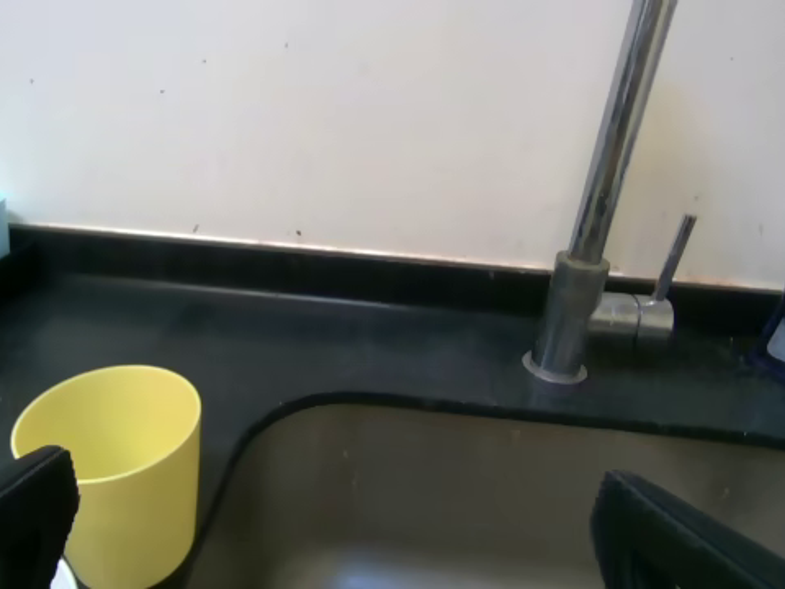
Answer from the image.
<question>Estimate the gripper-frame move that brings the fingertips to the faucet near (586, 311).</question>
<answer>17.4 centimetres to the right / 11.1 centimetres down / 26.4 centimetres forward</answer>
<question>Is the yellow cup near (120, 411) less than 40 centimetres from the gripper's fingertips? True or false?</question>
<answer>true</answer>
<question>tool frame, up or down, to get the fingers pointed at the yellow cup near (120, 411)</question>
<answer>down</answer>
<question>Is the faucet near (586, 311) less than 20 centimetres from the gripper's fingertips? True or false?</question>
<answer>false</answer>
